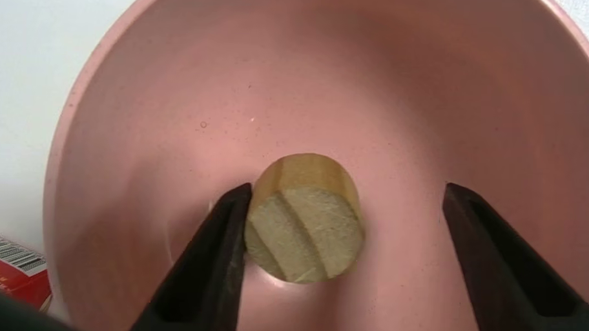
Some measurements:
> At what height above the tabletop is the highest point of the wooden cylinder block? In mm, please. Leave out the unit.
59
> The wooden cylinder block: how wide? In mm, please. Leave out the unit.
34
